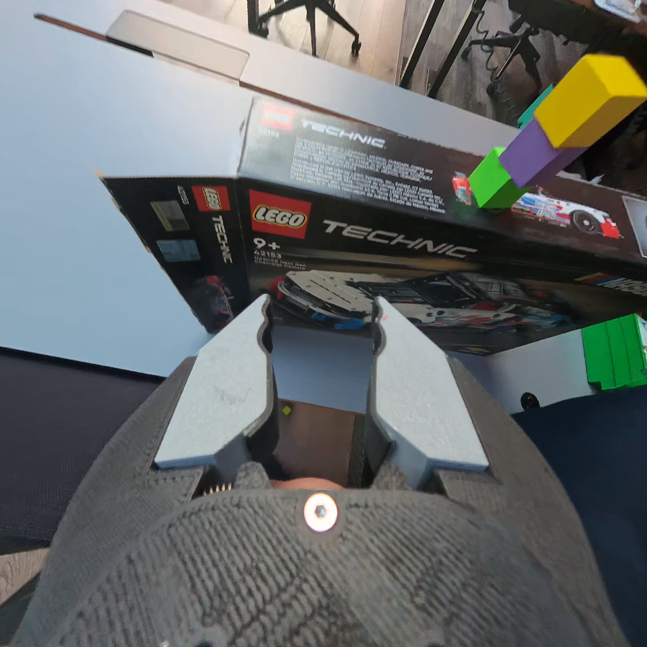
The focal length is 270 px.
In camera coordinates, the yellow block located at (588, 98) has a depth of 121 millimeters.
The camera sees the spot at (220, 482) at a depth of 65 millimeters.
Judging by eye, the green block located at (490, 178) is 176 millimeters from the camera.
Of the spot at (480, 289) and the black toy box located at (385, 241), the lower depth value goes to the black toy box located at (385, 241).
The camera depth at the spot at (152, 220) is 177 millimeters.
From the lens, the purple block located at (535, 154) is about 148 millimeters away.
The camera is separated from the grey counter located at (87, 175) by 421 millimeters.
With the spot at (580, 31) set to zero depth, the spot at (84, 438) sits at -972 millimeters.
